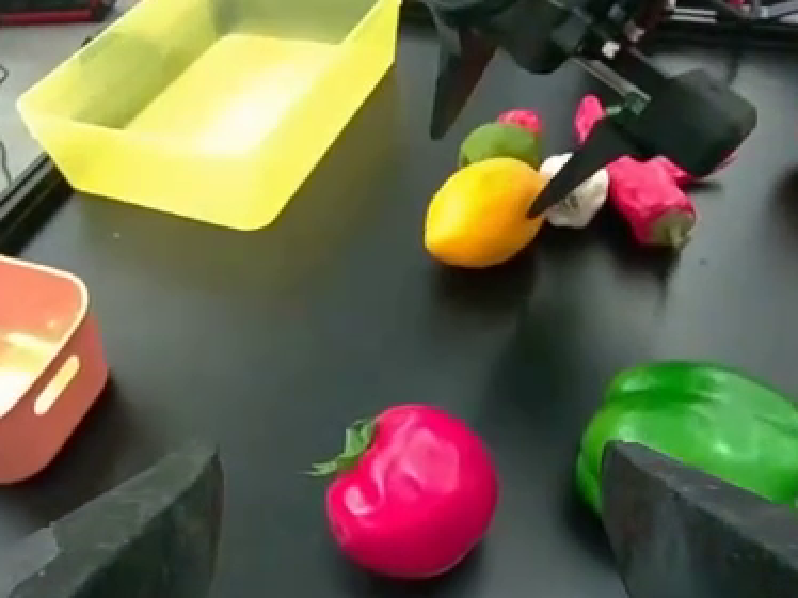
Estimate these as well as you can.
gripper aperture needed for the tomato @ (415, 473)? 6.7 centimeters.
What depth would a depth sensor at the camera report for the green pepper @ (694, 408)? 25.9 centimeters.
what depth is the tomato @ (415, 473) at 25.6 centimeters.
